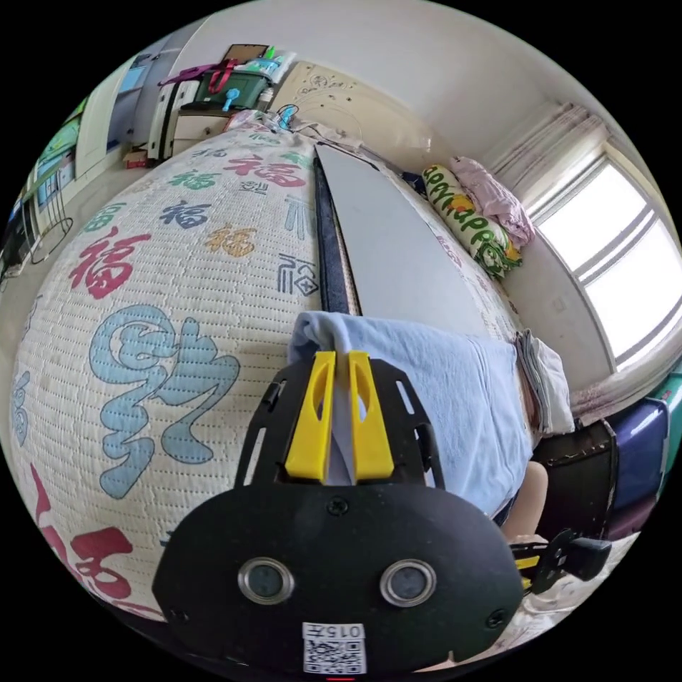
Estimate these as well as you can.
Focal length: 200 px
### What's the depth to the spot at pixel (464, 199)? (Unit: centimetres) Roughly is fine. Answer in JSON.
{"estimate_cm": 158}

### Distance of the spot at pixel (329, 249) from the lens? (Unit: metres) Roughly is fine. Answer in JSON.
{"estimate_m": 0.48}

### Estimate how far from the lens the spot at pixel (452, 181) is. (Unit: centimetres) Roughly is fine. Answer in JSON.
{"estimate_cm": 168}

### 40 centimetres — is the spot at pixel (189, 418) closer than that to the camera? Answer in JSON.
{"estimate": true}

